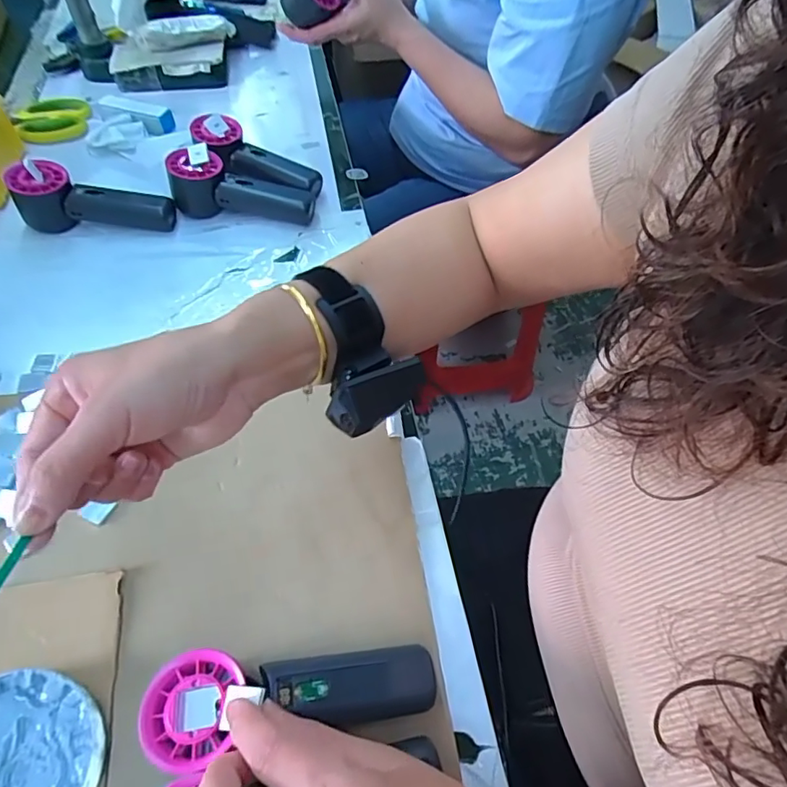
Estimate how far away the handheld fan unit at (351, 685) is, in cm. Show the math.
Edges: (138, 735), (430, 655)
True size: about 17.6 cm
Size in the image = sqrt((430 - 138)^2 + (735 - 655)^2) = 303 px
Focal length: about 530 px
Depth = focal length * true size / size in the image = 530 * 17.6 / 303 = 30.8 cm
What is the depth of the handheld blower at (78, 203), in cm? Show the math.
Edges: (10, 198), (171, 199)
True size: about 16.9 cm
Size in the image = sqrt((171 - 10)^2 + (199 - 198)^2) = 161 px
Depth = focal length * true size / size in the image = 530 * 16.9 / 161 = 55.6 cm
